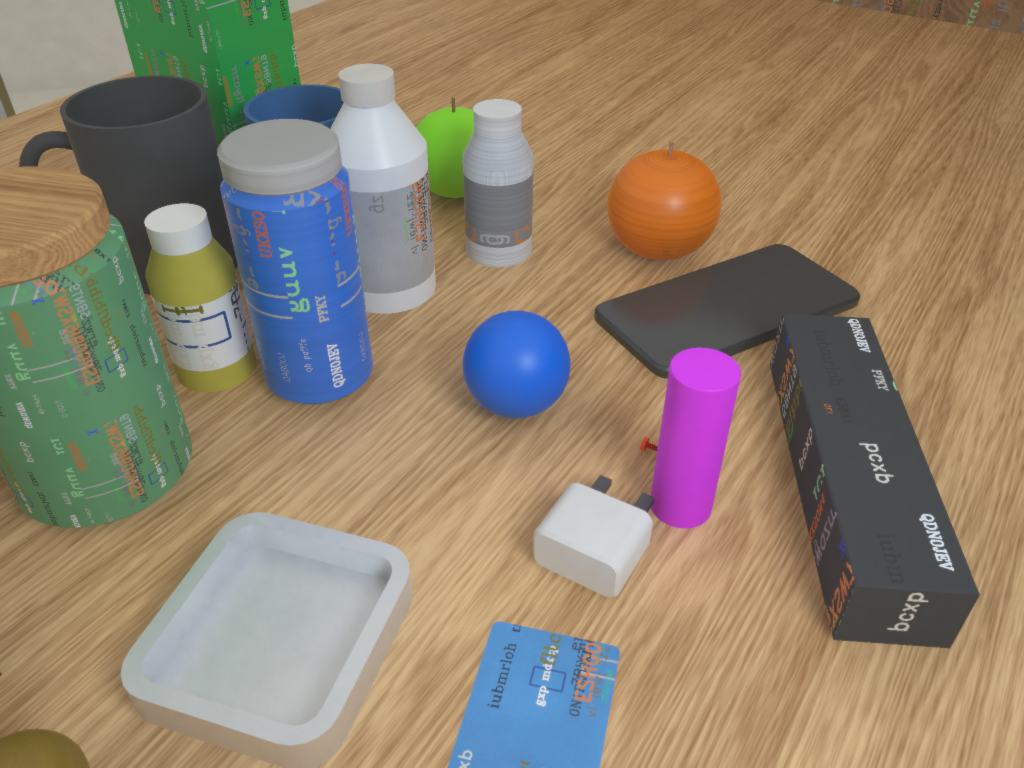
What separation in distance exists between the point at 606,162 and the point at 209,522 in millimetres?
443

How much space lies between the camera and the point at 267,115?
0.559 m

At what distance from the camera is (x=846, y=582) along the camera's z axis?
34.6 cm

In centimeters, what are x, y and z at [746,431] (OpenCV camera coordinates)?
(12.4, 2.5, 45.8)

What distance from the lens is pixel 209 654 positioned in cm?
35.1

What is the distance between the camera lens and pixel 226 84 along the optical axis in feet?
1.790

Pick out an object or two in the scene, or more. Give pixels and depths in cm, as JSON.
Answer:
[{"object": "ball", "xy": [516, 364], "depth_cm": 42.7}, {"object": "phone", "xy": [723, 306], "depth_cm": 53.2}]

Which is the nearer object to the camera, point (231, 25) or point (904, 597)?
point (904, 597)

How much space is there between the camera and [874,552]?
1.141 feet

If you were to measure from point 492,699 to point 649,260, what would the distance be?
341 millimetres

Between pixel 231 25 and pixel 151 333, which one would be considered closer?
pixel 151 333

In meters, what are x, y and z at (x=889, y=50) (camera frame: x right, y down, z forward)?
(0.396, -0.350, 0.910)

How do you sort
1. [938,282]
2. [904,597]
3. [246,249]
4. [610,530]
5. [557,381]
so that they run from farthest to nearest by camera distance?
1. [938,282]
2. [557,381]
3. [246,249]
4. [610,530]
5. [904,597]

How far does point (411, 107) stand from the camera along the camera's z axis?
2.601 feet

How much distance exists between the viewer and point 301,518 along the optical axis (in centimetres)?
41.1

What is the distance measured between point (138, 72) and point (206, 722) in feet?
1.509

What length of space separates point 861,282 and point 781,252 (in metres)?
0.055

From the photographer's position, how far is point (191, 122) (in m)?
0.508
